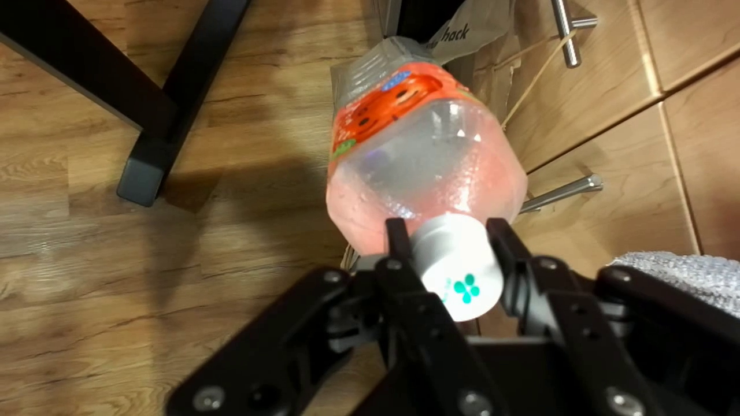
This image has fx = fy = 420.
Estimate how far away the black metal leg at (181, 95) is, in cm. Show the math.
Real size ≈ 8.5 cm
Opposite edges: (163, 87), (200, 105)
Apparent size = sqrt((200 - 163)^2 + (105 - 87)^2) = 41 px
Distance = focal length * real size / apparent size = 420 * 8.5 / 41 = 87.1 cm
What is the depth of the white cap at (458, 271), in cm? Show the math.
Real size ≈ 3.9 cm
Opposite edges: (438, 216), (476, 317)
Apparent size = sqrt((476 - 438)^2 + (317 - 216)^2) = 108 px
Distance = focal length * real size / apparent size = 420 * 3.9 / 108 = 15.2 cm
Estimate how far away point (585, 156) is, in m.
0.41
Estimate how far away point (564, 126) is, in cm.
43.1
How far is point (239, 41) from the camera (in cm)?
100.8
